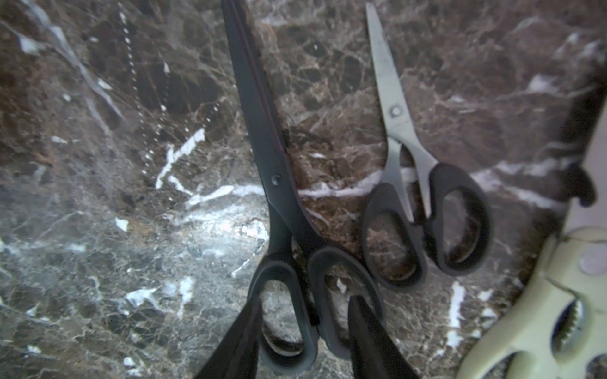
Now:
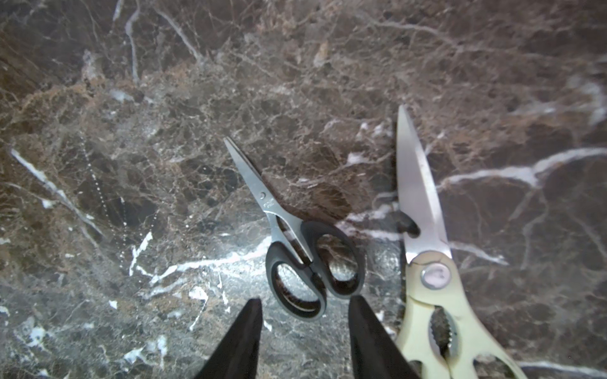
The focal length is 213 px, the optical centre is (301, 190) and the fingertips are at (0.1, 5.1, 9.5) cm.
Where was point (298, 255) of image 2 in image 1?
[411, 207]
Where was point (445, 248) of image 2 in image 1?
out of view
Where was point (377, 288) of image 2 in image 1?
[496, 262]
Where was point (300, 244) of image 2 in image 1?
[421, 190]
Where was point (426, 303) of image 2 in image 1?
[566, 289]
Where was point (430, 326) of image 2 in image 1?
[560, 315]
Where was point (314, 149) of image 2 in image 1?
[489, 57]
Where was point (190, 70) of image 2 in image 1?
out of view
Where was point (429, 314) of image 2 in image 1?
[567, 301]
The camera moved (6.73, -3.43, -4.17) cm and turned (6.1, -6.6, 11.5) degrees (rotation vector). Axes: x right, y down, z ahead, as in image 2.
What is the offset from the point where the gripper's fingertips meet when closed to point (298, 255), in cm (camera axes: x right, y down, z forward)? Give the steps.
In image 1: (411, 207)
Lens distortion: small
With the camera's turn undone = (411, 207) rotated by (-6.1, 6.6, -11.5) degrees = (449, 205)
Parallax in x = 449 - 298 = 151 px
Pixels from centre = 449 - 301 = 148 px
Depth = (focal length * move right - pixels from centre * move ahead) / parallax = (213 * 6.73 - 148 * (-4.17)) / 151 = (1433.49 - (-617.16)) / 151 = 2050.65 / 151 = 13.6 cm
Right of the camera: about -0.2 cm
Down from the camera: about 3.9 cm
From the fingertips = (right, down, depth) - fingertips = (-0.2, 3.9, 13.6) - (0.1, 5.1, 9.5) = (-0.3, -1.2, 4.1) cm
Is that point where the fingertips would close? no
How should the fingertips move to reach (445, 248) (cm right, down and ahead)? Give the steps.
In image 1: out of view, so can't triangulate
Estimated depth: about 11.5 cm
Right of the camera: about 7.8 cm
Down from the camera: about 2.9 cm
From the fingertips = (right, down, depth) - fingertips = (7.8, 2.9, 11.5) - (0.1, 5.1, 9.5) = (7.7, -2.2, 2.0) cm
Is that point where the fingertips would close? no
